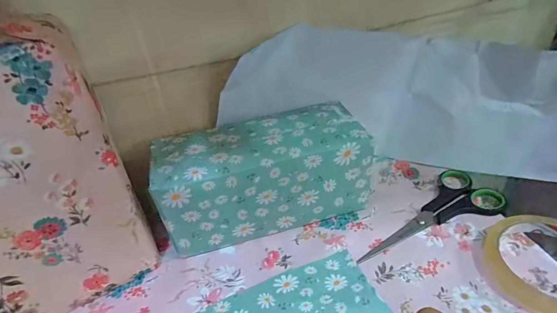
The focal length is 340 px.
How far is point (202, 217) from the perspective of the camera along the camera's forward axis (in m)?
0.294

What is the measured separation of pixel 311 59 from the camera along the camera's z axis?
0.341 m

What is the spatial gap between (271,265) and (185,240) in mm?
79

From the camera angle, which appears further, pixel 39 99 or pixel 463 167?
pixel 463 167

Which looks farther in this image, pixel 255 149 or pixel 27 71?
pixel 255 149

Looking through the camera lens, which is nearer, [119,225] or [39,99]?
[39,99]

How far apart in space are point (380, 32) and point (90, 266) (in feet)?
1.113

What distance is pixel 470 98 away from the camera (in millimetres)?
369

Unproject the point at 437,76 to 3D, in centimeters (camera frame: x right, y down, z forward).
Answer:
(17.1, -8.6, 37.0)

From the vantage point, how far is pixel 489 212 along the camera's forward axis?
0.324 m

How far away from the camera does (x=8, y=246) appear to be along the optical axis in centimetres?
23.4

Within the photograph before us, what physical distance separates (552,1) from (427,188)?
24.5cm

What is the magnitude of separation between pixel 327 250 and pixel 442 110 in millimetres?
207

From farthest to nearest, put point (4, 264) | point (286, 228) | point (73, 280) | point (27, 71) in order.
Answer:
point (286, 228) > point (73, 280) > point (4, 264) > point (27, 71)

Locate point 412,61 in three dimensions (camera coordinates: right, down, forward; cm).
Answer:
(14.3, -10.1, 36.7)

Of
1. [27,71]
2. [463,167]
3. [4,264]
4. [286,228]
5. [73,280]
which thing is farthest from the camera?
[463,167]

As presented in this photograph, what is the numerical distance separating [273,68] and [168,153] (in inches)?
4.89

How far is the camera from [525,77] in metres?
0.341

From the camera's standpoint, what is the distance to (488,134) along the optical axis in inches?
14.72

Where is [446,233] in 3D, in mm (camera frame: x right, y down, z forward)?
(153, 71, 314)

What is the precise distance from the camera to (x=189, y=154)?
29.6 cm

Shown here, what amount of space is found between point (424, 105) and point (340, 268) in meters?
0.211

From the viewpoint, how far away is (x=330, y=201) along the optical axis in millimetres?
325
